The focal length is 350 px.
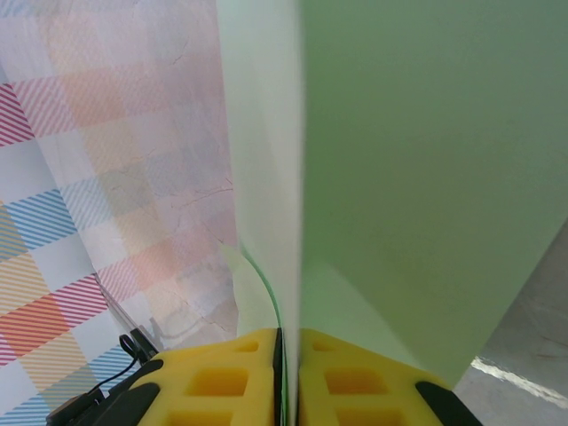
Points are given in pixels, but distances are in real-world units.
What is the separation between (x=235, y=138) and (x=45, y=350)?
0.720m

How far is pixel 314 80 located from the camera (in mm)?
81

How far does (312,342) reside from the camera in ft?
0.260

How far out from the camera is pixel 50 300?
0.628 m

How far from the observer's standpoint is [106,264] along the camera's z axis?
48.1 centimetres

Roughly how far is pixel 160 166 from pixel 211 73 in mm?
83

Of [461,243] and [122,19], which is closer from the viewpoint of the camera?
[461,243]

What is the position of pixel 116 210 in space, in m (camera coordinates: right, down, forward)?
(-0.143, -0.003, 0.305)

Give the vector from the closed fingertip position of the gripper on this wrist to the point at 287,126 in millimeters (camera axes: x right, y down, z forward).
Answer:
(1, -59, 3)

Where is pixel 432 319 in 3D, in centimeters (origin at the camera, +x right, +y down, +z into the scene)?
(3.7, 2.5, 8.4)

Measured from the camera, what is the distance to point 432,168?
0.069 m

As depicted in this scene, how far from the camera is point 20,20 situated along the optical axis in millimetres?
295

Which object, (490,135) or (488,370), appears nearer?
(490,135)

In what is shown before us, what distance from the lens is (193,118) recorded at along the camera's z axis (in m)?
0.140

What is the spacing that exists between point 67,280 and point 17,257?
3.58 inches

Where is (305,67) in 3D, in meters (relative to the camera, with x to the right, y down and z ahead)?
(0.006, -0.035, 0.082)

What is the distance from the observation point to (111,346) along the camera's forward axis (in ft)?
2.359

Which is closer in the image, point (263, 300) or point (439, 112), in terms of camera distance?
point (439, 112)

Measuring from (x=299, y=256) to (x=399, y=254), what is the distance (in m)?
0.038

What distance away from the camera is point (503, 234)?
0.213ft

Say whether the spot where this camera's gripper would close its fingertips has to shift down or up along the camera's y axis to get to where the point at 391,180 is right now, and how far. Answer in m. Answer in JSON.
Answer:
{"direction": "up", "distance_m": 0.043}

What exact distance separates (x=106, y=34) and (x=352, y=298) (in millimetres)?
171

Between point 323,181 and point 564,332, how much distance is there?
0.192ft

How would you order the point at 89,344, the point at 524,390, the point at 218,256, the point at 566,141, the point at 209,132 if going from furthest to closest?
the point at 89,344
the point at 218,256
the point at 209,132
the point at 524,390
the point at 566,141

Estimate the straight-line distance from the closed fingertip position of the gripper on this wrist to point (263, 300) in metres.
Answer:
0.057

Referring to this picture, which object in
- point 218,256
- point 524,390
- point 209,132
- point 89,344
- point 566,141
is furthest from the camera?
point 89,344

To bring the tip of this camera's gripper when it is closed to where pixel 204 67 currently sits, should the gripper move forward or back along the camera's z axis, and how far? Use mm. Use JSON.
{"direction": "forward", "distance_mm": 27}
